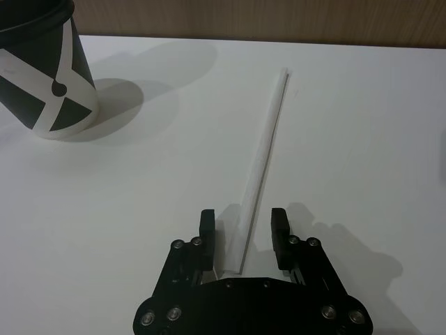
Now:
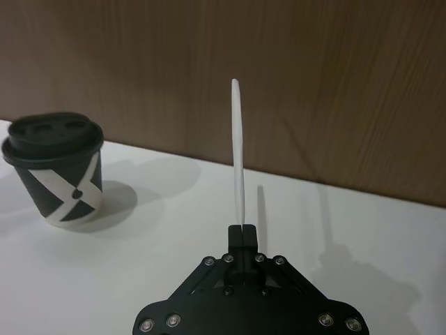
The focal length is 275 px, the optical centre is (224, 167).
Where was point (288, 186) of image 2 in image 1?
[330, 55]
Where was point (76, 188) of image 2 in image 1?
[54, 79]
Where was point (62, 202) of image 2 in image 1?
[43, 103]
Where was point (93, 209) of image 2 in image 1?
[88, 111]
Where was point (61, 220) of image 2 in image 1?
[51, 129]
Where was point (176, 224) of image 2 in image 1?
[197, 116]
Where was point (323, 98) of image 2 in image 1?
out of view
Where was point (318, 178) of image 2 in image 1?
[370, 39]
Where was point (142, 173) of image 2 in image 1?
[143, 65]
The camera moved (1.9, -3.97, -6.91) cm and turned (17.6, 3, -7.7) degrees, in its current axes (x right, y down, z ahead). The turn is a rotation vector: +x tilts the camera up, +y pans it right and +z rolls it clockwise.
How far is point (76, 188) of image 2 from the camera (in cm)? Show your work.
Same point in image 1: (54, 79)
Lens distortion: small
Without the rotation = (54, 79) rotated by (-17.6, -3, 7.7) degrees = (52, 143)
Parallax in y = 143 - 188 = -45 px
Pixels from centre = 143 - 167 = -24 px
Depth = (focal length × move down - pixels from centre × move ahead) / parallax = (275 × (-3.97) - (-24) × (-6.91)) / (-45) = (-1091.75 - 165.84) / (-45) = -1257.59 / (-45) = 27.9 cm
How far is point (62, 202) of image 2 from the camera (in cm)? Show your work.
Same point in image 1: (43, 103)
Lens distortion: small
Without the rotation = (43, 103) rotated by (-17.6, -3, 7.7) degrees = (34, 163)
Parallax in y = 163 - 202 = -39 px
Pixels from centre = 163 - 167 = -4 px
Depth = (focal length × move down - pixels from centre × move ahead) / parallax = (275 × (-3.97) - (-4) × (-6.91)) / (-39) = (-1091.75 - 27.64) / (-39) = -1119.39 / (-39) = 28.7 cm
